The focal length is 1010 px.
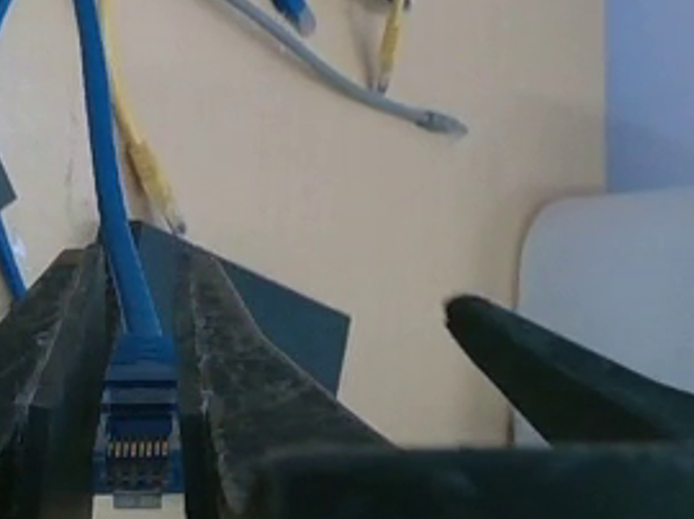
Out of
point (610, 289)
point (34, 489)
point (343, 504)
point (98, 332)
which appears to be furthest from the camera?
point (610, 289)

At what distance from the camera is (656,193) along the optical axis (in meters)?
0.711

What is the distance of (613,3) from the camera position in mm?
903

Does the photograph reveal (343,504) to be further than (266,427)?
No

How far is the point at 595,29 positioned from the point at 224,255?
508 mm

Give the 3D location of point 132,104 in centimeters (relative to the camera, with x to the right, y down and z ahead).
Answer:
(-9.1, -6.6, 41.6)

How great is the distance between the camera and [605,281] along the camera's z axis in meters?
0.690

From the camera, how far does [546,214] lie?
0.751m

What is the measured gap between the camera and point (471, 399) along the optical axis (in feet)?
2.239

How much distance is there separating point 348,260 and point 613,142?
42.8 cm

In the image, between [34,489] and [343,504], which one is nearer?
[343,504]

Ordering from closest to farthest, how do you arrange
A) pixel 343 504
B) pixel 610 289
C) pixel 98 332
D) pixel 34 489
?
pixel 343 504
pixel 34 489
pixel 98 332
pixel 610 289

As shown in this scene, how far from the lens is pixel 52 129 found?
0.379m

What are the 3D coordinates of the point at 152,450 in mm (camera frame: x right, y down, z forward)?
(-26, 25, 134)

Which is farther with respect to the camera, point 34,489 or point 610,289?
point 610,289

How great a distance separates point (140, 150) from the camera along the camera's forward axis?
1.363ft

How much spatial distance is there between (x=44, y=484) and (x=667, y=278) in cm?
61.5

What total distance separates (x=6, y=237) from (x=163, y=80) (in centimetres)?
11.0

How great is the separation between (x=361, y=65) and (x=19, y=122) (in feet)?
0.804

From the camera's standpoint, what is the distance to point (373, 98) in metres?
0.568

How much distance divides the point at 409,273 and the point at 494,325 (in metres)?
0.392

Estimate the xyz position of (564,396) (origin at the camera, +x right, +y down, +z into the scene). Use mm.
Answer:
(44, 28, 221)

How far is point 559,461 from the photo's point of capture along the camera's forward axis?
0.036 meters
